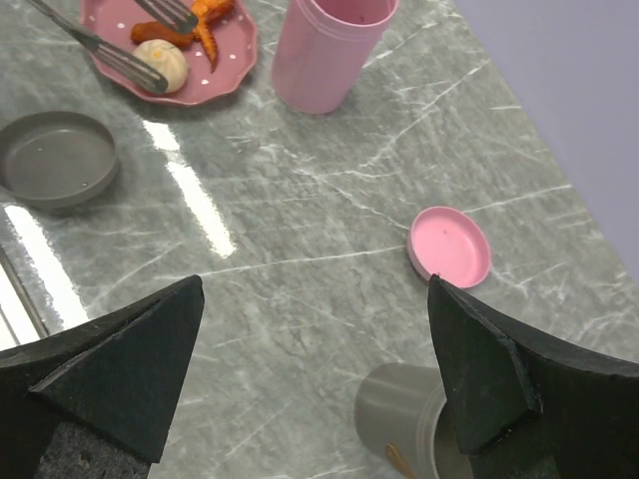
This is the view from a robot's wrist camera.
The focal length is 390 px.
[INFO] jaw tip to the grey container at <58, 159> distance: 38.2 centimetres.
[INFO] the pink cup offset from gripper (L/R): Right by 0.6 centimetres.
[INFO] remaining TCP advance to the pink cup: 31.2 centimetres.
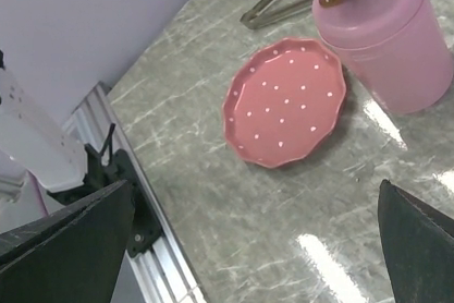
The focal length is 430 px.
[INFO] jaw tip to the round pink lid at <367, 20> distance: 27.9 centimetres.
